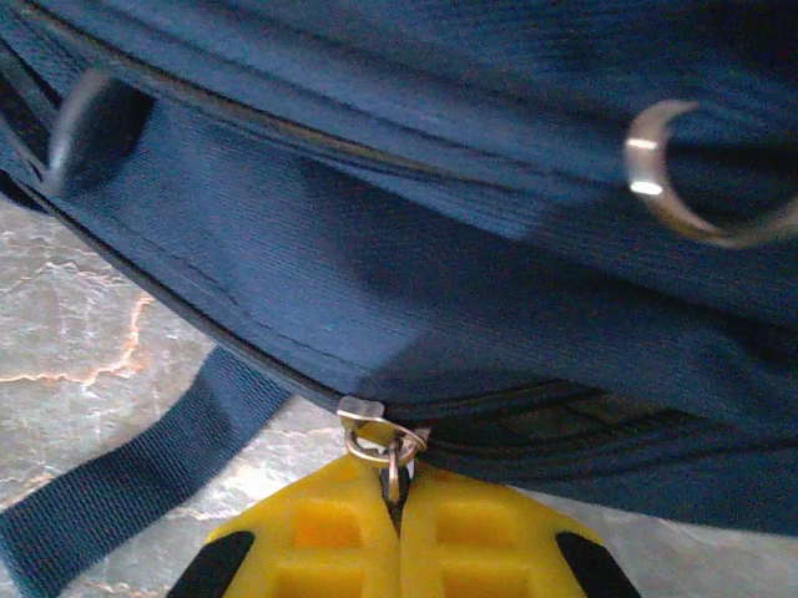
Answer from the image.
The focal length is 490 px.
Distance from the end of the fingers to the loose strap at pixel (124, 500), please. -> 8.9 cm
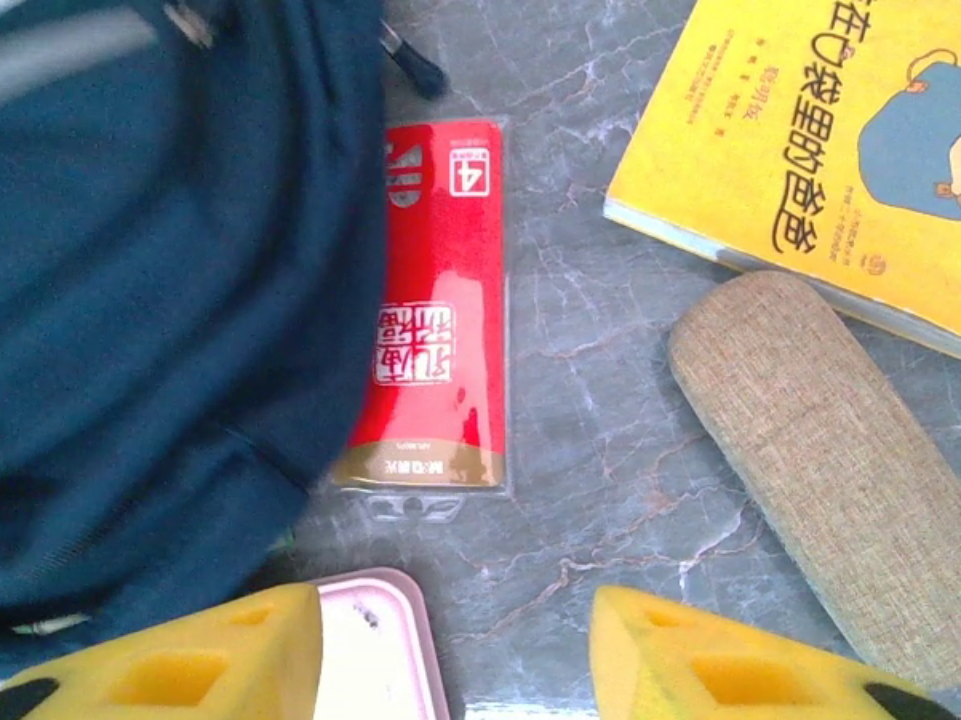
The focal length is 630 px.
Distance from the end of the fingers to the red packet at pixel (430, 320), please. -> 19.0 cm
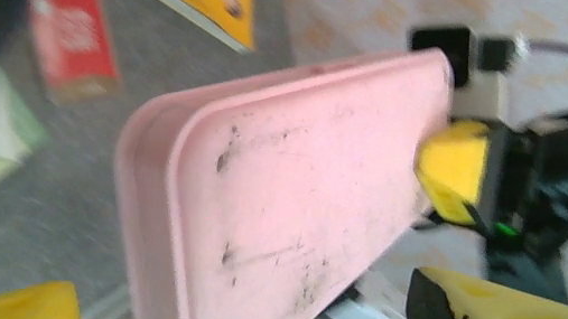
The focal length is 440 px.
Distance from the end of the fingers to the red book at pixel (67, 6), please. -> 35.8 cm
